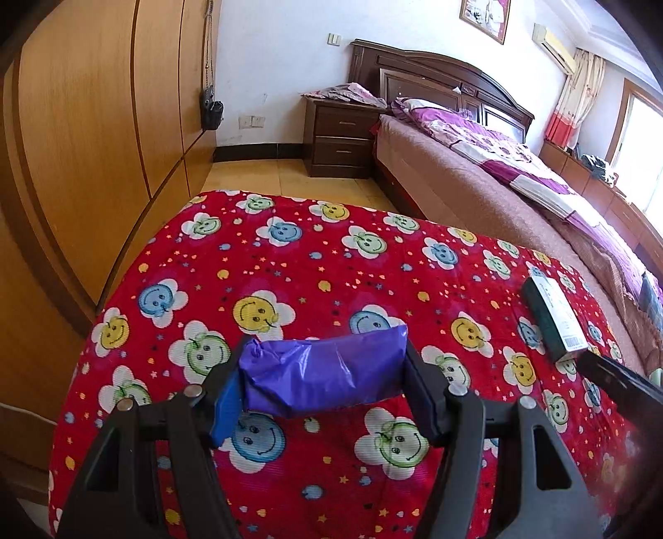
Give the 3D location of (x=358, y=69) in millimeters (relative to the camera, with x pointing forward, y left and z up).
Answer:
(1329, -202, 1405)

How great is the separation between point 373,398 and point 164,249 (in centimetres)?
19.2

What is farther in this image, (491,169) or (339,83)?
(339,83)

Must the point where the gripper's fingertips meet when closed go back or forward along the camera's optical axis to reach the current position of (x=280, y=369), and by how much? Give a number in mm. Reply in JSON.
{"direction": "back", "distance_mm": 43}

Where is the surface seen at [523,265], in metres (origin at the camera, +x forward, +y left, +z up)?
(0.233, -0.226, 0.010)

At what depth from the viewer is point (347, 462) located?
9.8 centimetres

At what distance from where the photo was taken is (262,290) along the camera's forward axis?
168 mm

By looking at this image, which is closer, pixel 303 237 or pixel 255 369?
pixel 255 369

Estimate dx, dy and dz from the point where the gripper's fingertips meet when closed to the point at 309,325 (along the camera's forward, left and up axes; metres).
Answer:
(0.023, 0.011, 0.003)

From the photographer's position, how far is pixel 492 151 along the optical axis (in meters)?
1.128

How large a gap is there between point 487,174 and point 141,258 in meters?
1.145

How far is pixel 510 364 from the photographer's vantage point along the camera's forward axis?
0.145 m

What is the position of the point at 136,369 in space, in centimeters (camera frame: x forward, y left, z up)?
(11.0, 11.2, -5.6)

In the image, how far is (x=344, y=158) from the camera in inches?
58.98

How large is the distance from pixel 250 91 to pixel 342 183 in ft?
2.982

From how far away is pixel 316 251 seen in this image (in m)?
0.202

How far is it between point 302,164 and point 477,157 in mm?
1163

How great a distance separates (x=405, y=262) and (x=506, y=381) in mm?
127

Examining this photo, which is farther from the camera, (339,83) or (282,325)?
(339,83)

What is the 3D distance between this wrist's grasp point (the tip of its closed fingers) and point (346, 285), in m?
0.058

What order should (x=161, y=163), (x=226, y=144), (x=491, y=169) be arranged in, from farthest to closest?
(x=226, y=144) → (x=491, y=169) → (x=161, y=163)

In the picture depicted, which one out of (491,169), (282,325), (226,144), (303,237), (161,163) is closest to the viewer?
(282,325)

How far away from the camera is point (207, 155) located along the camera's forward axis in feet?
4.257

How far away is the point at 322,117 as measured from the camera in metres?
1.290

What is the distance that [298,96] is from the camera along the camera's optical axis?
141.9 cm

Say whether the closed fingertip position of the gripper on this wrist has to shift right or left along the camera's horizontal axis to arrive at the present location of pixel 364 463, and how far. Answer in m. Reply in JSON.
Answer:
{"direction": "right", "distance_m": 0.018}

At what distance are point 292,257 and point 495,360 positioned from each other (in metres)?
0.171
